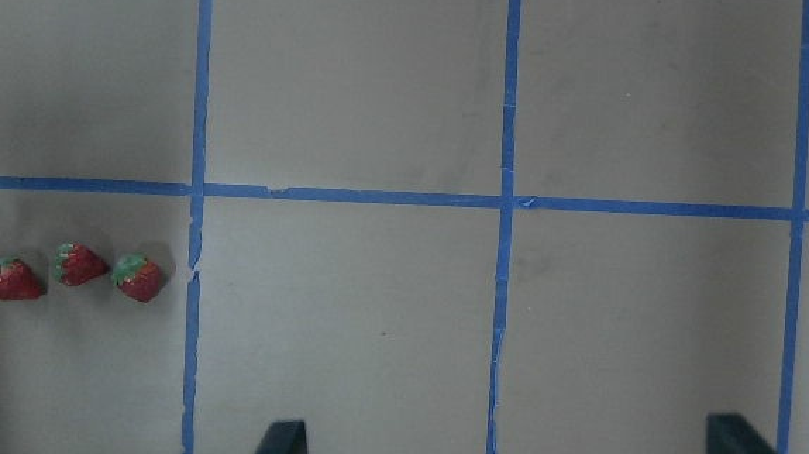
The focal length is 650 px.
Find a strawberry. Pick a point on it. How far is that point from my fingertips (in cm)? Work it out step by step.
Where the fingertips would meet: pixel (502, 432), depth ≈ 16.0 cm
Strawberry: pixel (76, 264), depth ≈ 48.6 cm
Ahead = object depth - fingertip depth = 48.6 - 16.0 = 32.6 cm
Right of the fingertips ≈ -29.2 cm
Down from the fingertips ≈ -0.8 cm
Distance = sqrt(ahead^2 + right^2 + down^2) = sqrt(32.6^2 + (-29.2)^2 + (-0.8)^2) = 43.8 cm
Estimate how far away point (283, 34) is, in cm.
51.4
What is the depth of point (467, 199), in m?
0.519
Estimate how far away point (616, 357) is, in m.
0.524
